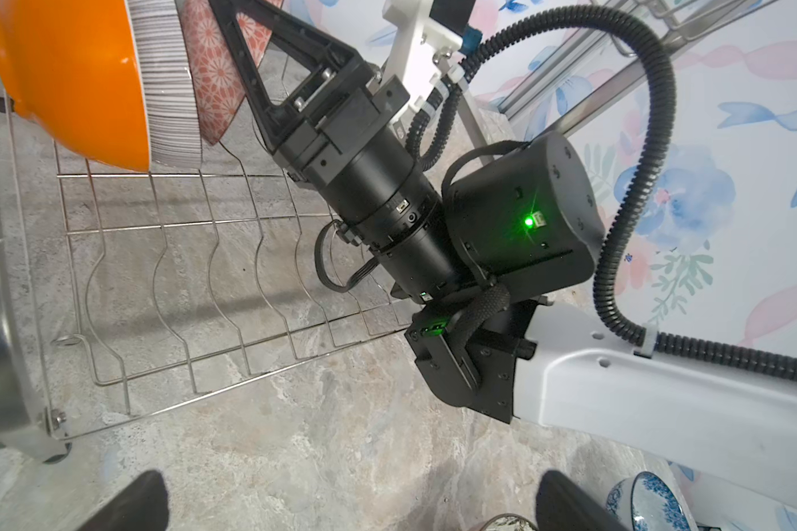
the orange-backed bowl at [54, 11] horizontal side vs hand: left
the orange-backed bowl forward distance from tips along the tool axis: 14.4 cm
wrist cam up-down from the gripper axis to the orange-backed bowl: 10.7 cm up
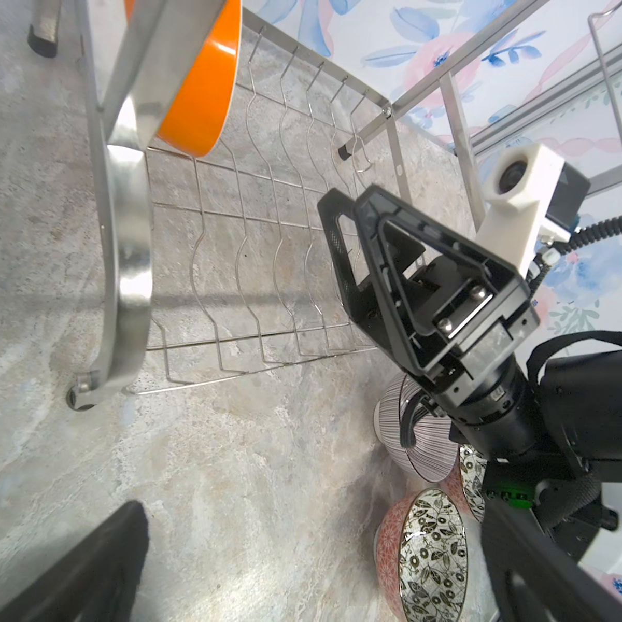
the orange bowl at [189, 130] horizontal side vs hand: left
the orange bowl forward distance from tips along the tool axis: 16.2 cm
wrist cam up-down from the gripper axis to the orange bowl: 8.8 cm up
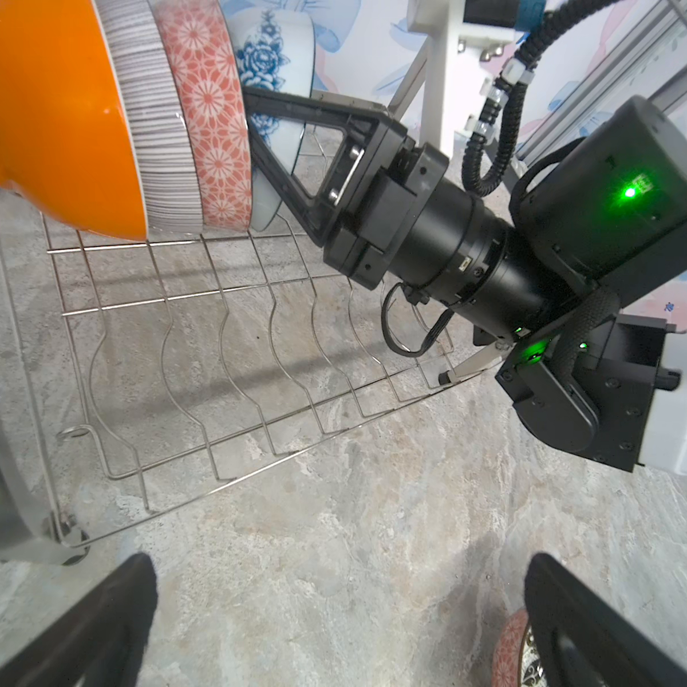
the orange bowl at [27, 67] horizontal side vs hand: left
the blue-white floral bowl at [271, 34] forward distance from tips along the tool axis: 17.9 cm
wrist cam up-down from the gripper axis to the orange bowl at [27, 67]: 11.3 cm up
